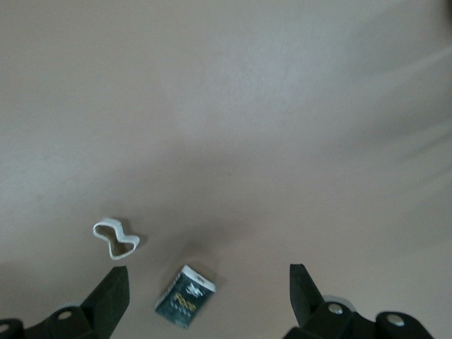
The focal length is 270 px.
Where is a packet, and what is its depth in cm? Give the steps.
Location: (185, 296)
Edges: (168, 286), (200, 309)
Size in pixels = sqrt((200 - 168)^2 + (309 - 286)^2) = 39 px
True size: about 5.5 cm
Depth = focal length * true size / size in pixels = 270 * 5.5 / 39 = 38.1 cm
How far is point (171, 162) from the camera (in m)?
0.35
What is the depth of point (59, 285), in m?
0.38
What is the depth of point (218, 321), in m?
0.40
